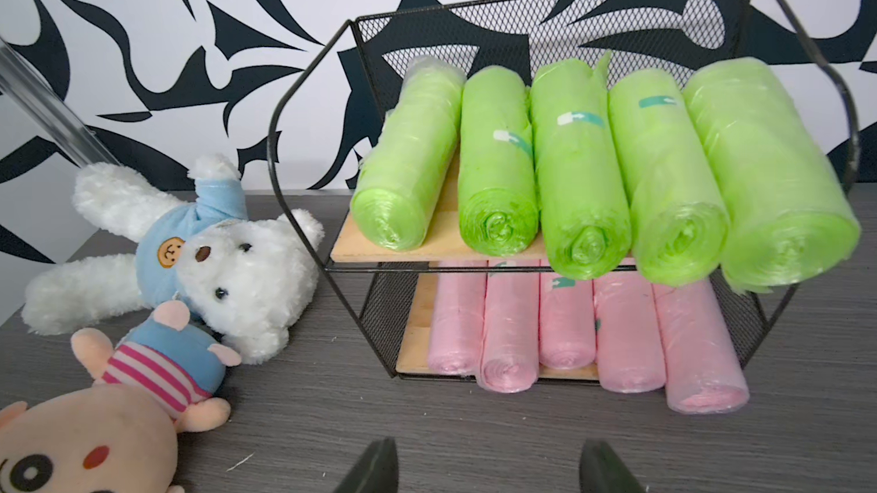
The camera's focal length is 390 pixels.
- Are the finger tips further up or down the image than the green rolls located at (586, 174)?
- In the image, the finger tips appear further down.
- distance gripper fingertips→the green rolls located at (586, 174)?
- 0.13 metres, roughly.
